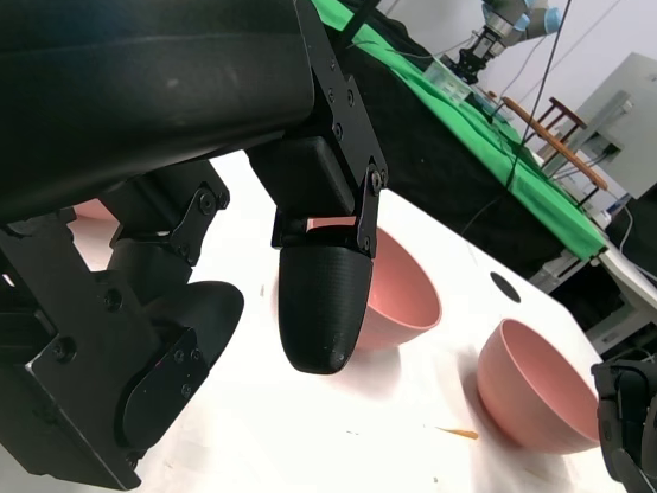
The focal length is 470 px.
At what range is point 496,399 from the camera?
0.364 m

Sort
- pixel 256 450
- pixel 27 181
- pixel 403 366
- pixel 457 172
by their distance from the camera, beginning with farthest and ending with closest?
pixel 457 172, pixel 403 366, pixel 256 450, pixel 27 181

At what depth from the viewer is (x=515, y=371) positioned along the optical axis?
35.0 centimetres

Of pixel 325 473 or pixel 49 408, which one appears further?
pixel 325 473

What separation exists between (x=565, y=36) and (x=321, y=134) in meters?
2.366

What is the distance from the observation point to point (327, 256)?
0.410 feet

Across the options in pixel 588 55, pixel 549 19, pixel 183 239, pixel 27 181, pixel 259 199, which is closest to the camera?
pixel 27 181

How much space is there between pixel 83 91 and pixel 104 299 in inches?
1.76

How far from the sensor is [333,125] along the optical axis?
11.5cm

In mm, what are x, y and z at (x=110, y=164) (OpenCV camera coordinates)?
(-30, -11, 64)

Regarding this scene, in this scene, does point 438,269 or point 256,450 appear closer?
point 256,450

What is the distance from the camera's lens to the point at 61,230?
7.9 cm

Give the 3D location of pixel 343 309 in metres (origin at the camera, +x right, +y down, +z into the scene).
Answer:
(0.004, 0.017, 0.126)

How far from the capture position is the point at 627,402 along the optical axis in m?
0.279

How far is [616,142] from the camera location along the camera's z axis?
4.992 ft

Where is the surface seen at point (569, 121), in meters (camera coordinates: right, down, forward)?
(0.690, -0.359, 1.338)

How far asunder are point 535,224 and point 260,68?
1124 millimetres

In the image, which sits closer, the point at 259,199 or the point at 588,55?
the point at 259,199

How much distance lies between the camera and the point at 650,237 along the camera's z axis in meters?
1.448

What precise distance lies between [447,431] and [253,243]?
0.652 feet

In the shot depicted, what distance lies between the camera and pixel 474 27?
188.9 centimetres

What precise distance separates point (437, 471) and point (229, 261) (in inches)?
7.62

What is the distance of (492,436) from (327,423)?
0.561ft
